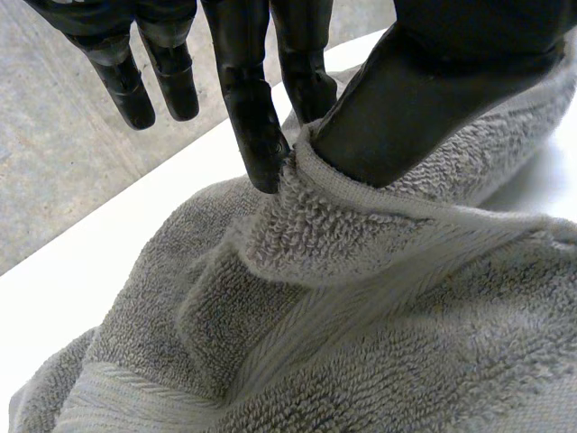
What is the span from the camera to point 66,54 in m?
0.586

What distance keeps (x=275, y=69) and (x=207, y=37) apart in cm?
18.7

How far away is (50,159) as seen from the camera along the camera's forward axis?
1.926 ft

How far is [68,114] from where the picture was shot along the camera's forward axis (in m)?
0.598

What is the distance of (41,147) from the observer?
577 mm

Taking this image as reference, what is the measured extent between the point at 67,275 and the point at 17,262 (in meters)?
0.193

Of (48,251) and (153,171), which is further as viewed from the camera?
(153,171)

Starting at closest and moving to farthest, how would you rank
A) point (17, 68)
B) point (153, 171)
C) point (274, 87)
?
1. point (17, 68)
2. point (153, 171)
3. point (274, 87)

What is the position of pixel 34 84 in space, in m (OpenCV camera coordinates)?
(-0.409, -0.217, 0.563)

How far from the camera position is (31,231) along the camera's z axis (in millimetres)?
580

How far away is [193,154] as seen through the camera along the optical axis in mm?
670

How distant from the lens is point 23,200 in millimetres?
569

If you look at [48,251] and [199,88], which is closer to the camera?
[48,251]

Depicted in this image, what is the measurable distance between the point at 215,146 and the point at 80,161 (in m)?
0.234

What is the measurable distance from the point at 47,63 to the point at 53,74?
0.056ft

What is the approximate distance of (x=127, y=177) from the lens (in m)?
0.670

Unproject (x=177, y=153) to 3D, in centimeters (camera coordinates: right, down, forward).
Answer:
(-22.9, -13.4, 72.1)

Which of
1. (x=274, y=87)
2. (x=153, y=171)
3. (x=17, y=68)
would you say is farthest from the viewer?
(x=274, y=87)

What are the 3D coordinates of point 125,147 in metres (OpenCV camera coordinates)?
(-0.308, -0.136, 0.664)

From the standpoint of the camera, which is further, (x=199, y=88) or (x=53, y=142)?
(x=199, y=88)

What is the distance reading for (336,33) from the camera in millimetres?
997

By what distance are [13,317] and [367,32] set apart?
111.6cm

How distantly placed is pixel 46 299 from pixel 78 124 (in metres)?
0.331
